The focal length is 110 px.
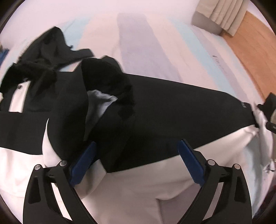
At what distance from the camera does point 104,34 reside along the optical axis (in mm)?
294

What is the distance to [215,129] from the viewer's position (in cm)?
17.6

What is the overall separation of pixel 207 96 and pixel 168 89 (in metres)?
0.110

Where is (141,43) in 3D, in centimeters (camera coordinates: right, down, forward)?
(1.6, -23.5, 29.7)

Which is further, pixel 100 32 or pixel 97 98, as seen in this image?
pixel 100 32

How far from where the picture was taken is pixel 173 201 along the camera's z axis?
0.376 ft

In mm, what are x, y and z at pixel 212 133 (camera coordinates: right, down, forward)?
(150, 40, 171)

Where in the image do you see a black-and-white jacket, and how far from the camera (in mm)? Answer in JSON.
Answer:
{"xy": [155, 124], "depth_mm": 161}

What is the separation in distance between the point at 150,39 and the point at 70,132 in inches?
15.04

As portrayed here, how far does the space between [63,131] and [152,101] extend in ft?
0.459

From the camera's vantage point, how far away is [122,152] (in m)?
0.139

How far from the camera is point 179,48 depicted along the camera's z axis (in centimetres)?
32.2

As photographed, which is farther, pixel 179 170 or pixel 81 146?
pixel 179 170

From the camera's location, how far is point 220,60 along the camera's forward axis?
0.385 m

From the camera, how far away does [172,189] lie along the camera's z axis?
0.397 ft

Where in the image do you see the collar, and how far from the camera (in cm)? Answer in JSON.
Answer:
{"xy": [96, 96], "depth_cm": 12.9}

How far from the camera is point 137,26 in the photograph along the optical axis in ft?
1.126

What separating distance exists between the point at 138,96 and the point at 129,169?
0.373ft

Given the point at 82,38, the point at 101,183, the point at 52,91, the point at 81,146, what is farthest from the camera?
the point at 82,38
